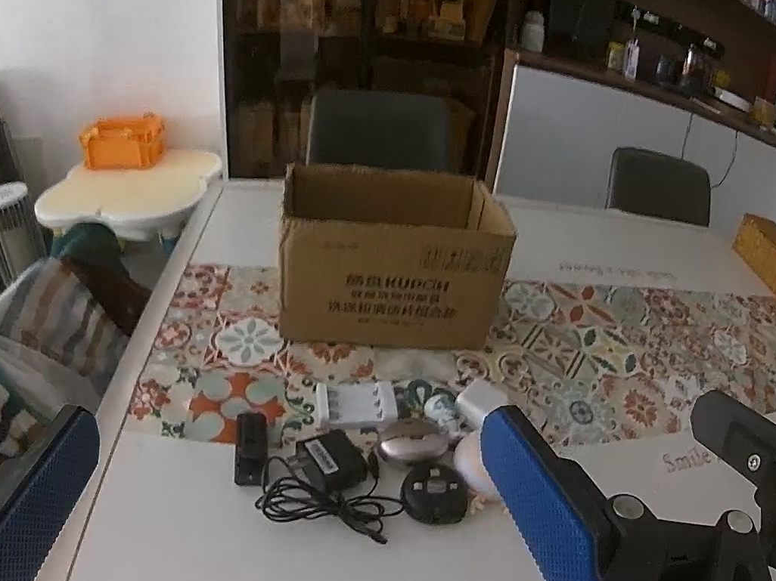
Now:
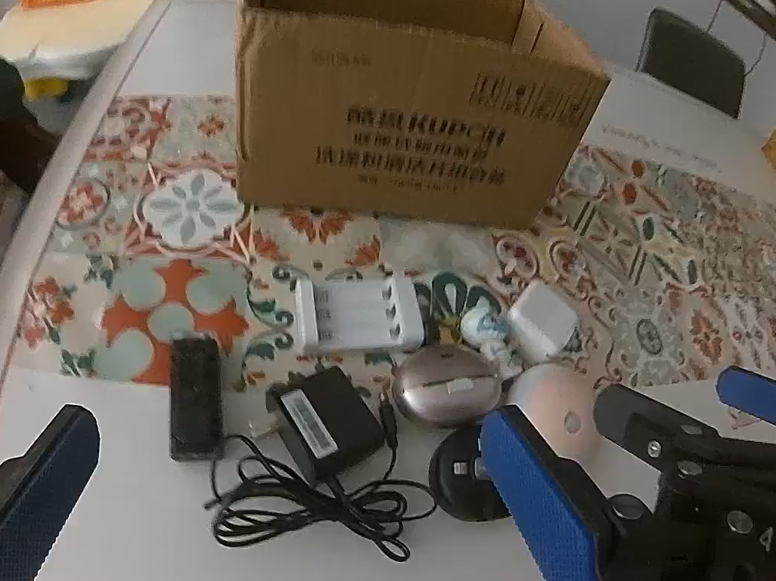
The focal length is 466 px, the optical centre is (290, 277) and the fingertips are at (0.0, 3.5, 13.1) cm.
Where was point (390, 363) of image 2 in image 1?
[376, 433]
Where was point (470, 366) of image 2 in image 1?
[428, 427]
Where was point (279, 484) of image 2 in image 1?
[302, 488]
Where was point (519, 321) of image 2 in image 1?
[464, 403]
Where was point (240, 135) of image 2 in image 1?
[281, 295]
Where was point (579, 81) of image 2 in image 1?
[493, 242]
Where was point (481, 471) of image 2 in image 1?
[434, 488]
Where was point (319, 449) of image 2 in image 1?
[327, 469]
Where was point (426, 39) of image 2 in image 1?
[389, 230]
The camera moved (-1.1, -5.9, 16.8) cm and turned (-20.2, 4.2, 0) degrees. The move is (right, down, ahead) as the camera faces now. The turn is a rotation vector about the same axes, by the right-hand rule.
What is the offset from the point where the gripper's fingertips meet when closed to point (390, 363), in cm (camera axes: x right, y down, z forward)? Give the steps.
Match in image 1: (376, 433)
Lens distortion: too large to triangulate
Depth ≈ 27.6 cm
Right of the camera ≈ 6.1 cm
Down from the camera ≈ 5.3 cm
Offset = (right, down, depth) - fingertips = (6.1, 5.3, 27.6) - (0.0, 3.5, 13.1) = (6.1, 1.8, 14.5) cm
Would closing now pinch that exact spot? no
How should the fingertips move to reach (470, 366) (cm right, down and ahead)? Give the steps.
Match in image 1: (428, 427)
Lens distortion: too large to triangulate
Depth ≈ 24.4 cm
Right of the camera ≈ 10.1 cm
Down from the camera ≈ 5.0 cm
Offset = (right, down, depth) - fingertips = (10.1, 5.0, 24.4) - (0.0, 3.5, 13.1) = (10.1, 1.5, 11.3) cm
Would closing now pinch that exact spot? no
